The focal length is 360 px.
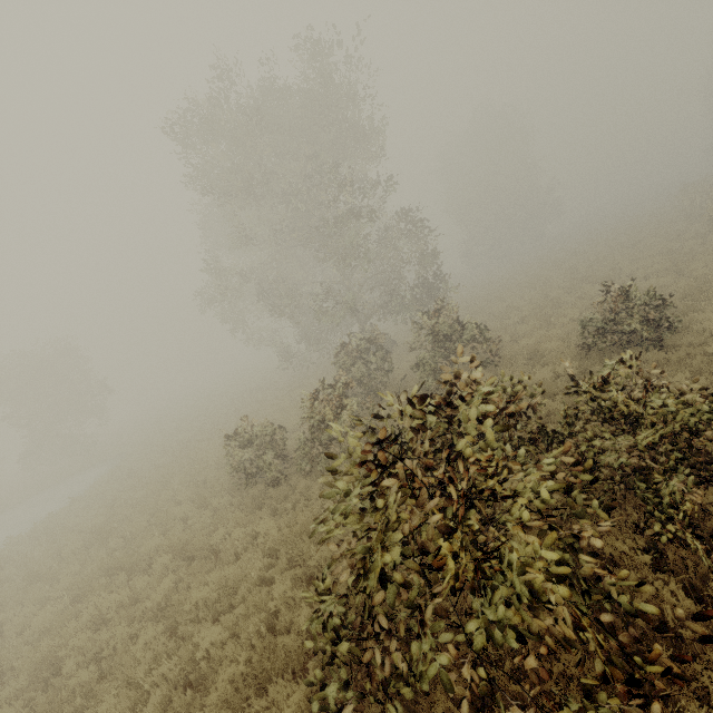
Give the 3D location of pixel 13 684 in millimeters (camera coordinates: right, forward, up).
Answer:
(-6712, 6984, -6428)

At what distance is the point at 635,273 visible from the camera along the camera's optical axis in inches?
620

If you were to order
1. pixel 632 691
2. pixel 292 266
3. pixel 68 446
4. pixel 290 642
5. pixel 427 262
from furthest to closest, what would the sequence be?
pixel 68 446 > pixel 292 266 > pixel 427 262 > pixel 290 642 > pixel 632 691

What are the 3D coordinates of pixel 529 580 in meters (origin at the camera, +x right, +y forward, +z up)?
(1.30, 2.67, -1.68)

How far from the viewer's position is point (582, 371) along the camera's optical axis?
9898 millimetres

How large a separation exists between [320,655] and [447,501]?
436 cm

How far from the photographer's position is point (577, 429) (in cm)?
479

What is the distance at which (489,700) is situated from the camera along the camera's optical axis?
3.91 m

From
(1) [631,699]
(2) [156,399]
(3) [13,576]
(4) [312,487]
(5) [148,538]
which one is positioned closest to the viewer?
(1) [631,699]

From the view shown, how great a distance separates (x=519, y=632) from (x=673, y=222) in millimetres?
30685

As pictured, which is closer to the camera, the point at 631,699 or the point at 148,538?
the point at 631,699

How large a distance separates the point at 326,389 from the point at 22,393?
3312cm

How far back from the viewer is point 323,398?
35.9ft

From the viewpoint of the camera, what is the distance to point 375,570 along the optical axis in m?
2.78

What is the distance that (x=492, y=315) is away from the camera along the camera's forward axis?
19547mm

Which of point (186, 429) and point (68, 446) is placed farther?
point (68, 446)

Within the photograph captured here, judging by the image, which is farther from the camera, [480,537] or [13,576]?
[13,576]

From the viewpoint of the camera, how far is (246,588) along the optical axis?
7117 millimetres
